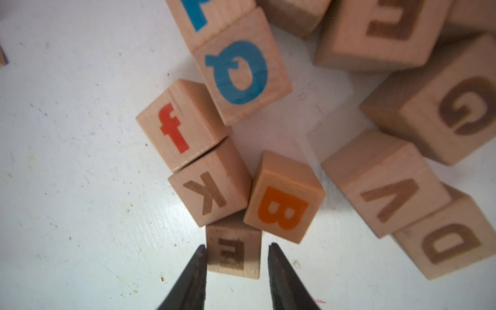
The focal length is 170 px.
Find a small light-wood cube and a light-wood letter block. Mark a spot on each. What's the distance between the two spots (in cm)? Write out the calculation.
Small light-wood cube: at (379, 170), depth: about 7.0 cm
Light-wood letter block: at (238, 59), depth: about 6.7 cm
Difference across the image: about 6.9 cm
Depth difference = 7.0 - 6.7 = 0.3 cm
Distance = sqrt(difference across the image^2 + depth difference^2) = sqrt(6.9^2 + 0.3^2) = 6.9 cm
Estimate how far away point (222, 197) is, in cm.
8.5
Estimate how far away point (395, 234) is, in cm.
7.6
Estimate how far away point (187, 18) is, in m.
0.067
